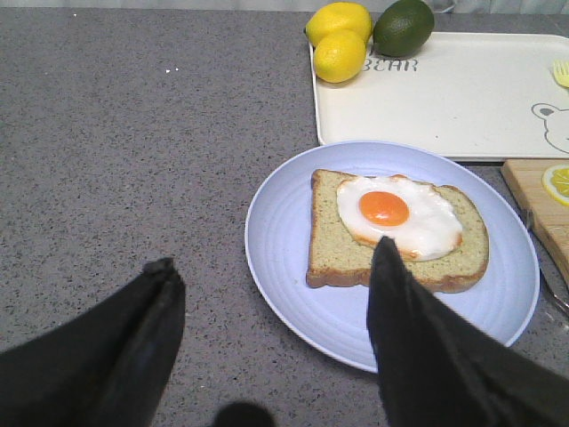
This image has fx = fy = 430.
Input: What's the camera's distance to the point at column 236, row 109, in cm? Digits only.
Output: 51
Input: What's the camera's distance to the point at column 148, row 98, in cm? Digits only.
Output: 52
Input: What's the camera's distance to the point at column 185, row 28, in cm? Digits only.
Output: 64
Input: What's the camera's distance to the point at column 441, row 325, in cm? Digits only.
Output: 8
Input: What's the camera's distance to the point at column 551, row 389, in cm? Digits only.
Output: 7
